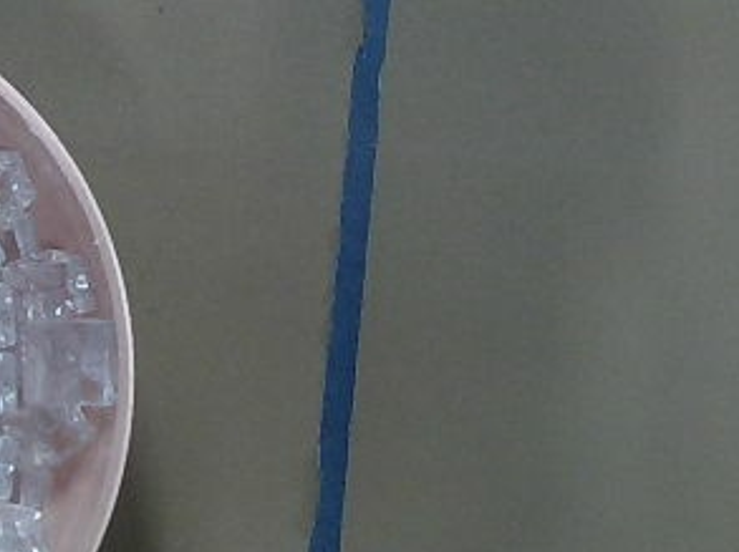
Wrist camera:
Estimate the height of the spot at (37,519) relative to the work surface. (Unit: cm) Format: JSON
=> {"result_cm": 5.1}
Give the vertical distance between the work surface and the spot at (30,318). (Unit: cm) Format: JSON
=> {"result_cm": 4.9}
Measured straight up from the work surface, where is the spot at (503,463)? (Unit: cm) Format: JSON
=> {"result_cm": 0.0}
